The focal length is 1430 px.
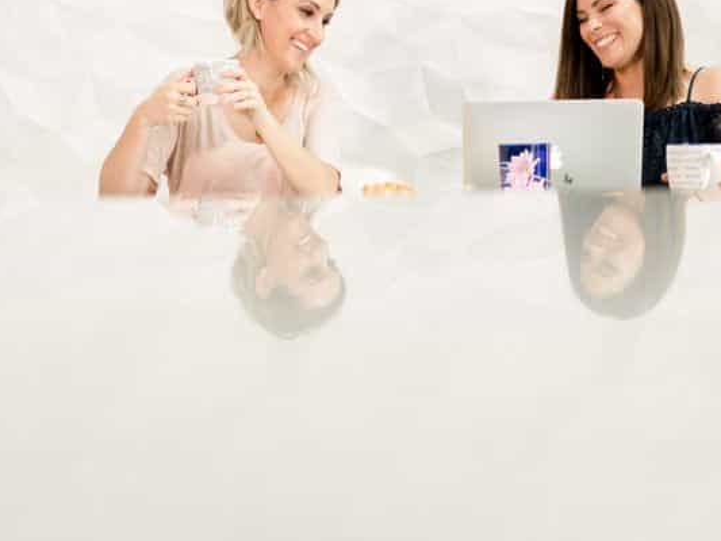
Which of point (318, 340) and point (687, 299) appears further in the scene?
point (687, 299)

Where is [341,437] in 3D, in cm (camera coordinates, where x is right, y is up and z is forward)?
(0, -3, 29)

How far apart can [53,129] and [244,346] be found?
4.10 meters

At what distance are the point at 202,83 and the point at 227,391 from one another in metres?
3.24

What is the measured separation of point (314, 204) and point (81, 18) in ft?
9.53

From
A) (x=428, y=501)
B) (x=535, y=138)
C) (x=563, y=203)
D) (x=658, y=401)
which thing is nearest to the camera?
(x=428, y=501)

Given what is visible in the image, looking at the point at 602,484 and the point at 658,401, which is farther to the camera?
the point at 658,401

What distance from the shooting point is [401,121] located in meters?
4.33

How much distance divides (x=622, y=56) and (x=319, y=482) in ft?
11.8

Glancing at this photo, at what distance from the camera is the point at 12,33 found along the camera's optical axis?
14.3 ft

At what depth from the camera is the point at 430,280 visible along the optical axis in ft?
2.04

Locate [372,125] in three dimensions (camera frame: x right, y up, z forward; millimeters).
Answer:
(38, 443, 4357)

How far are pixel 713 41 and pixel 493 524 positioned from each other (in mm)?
4252

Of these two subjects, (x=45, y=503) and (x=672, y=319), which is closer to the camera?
(x=45, y=503)

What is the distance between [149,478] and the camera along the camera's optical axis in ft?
0.84

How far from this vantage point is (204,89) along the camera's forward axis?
355 cm

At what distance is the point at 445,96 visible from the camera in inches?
170

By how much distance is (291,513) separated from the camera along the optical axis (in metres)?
0.23

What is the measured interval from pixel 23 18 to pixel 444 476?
430 cm

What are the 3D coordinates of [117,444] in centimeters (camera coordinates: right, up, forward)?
(-5, -3, 29)

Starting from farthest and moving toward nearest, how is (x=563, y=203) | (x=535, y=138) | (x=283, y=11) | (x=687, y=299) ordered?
(x=283, y=11) → (x=535, y=138) → (x=563, y=203) → (x=687, y=299)

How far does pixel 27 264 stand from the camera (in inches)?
30.5

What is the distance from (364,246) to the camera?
2.72 feet
